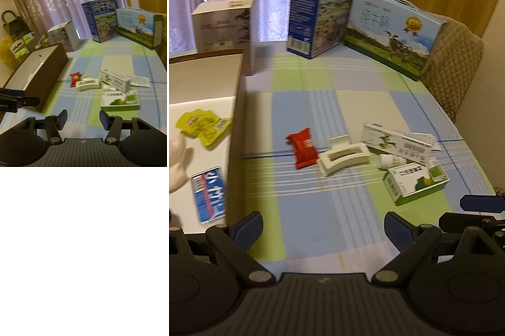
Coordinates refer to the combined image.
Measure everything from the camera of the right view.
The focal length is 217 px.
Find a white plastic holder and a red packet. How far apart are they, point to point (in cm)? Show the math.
White plastic holder: at (344, 159), depth ≈ 34.0 cm
Red packet: at (303, 147), depth ≈ 34.9 cm
Difference across the image ≈ 6.7 cm
Depth difference = 34.9 − 34.0 = 0.9 cm
Distance = √(difference across the image² + depth difference²) = √(6.7² + 0.9²) = 6.8 cm
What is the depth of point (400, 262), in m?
0.070
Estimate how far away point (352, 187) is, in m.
0.341
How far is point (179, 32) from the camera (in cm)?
105.7
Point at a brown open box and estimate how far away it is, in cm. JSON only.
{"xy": [236, 100], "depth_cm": 26.8}
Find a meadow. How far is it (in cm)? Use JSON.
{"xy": [409, 66], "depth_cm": 55.4}
